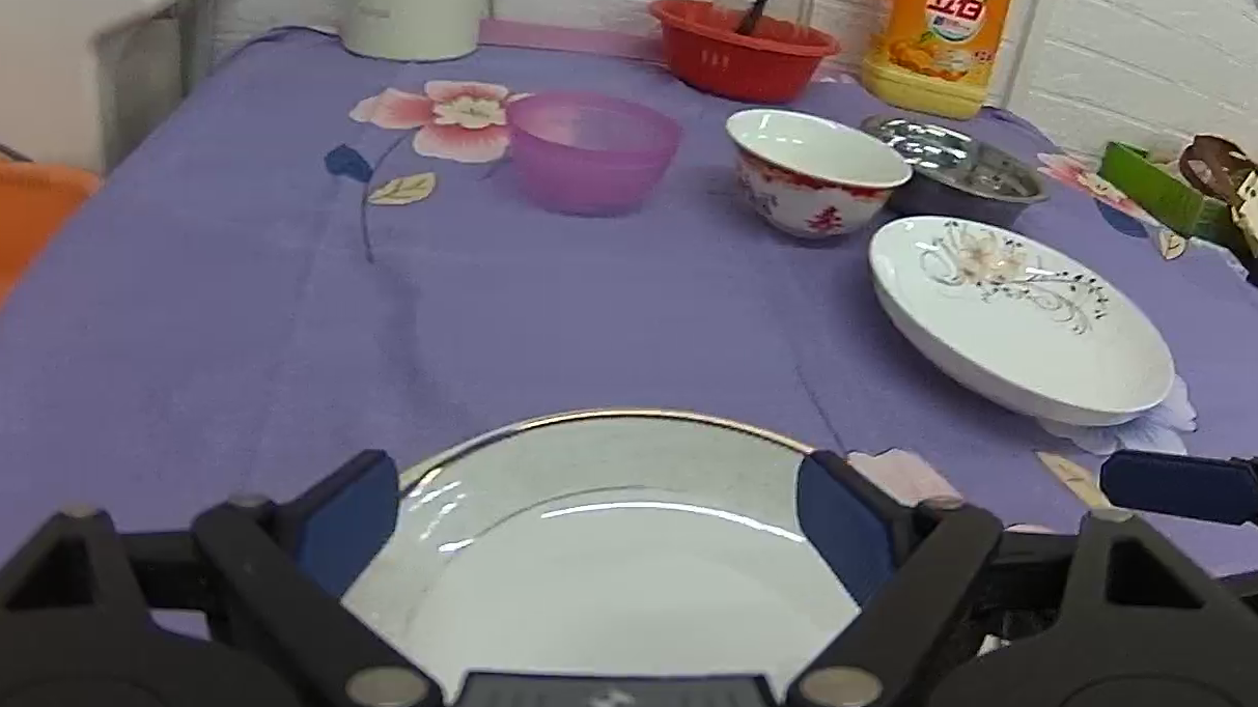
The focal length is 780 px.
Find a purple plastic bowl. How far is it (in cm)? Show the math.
Pixel: (585, 154)
Opposite edges: (510, 153), (674, 153)
Size in the image = 674 - 510 = 164 px
True size ≈ 8.7 cm
Depth = focal length · true size / size in the image = 780 · 8.7 / 164 = 41.4 cm
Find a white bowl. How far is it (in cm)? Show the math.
Pixel: (815, 178)
Opposite edges: (738, 154), (885, 201)
Size in the image = √((885 - 738)² + (201 - 154)²) = 154 px
True size ≈ 8.5 cm
Depth = focal length · true size / size in the image = 780 · 8.5 / 154 = 43.1 cm
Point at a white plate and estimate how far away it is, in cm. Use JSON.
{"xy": [1006, 313], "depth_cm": 39.4}
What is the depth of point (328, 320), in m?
0.301
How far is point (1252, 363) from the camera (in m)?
0.402
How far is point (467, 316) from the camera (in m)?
0.321
